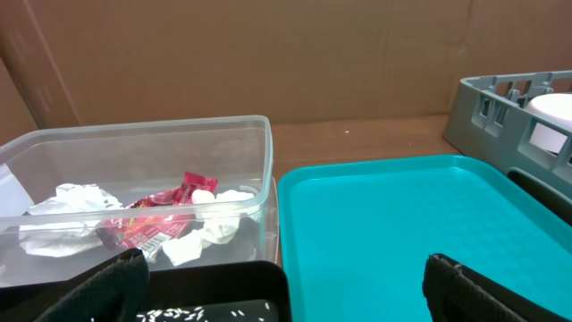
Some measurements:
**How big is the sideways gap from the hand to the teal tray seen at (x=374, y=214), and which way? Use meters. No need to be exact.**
Right 0.11 m

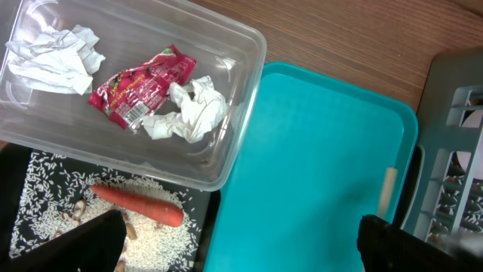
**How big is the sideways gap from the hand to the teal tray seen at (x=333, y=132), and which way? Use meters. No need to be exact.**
Right 0.15 m

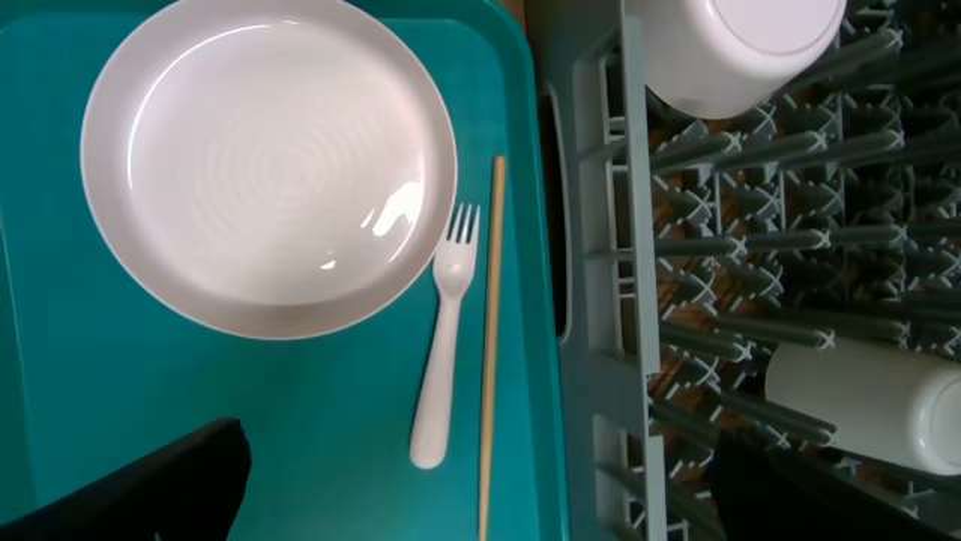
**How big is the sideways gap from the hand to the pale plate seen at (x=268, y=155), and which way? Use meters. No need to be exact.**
Left 0.12 m

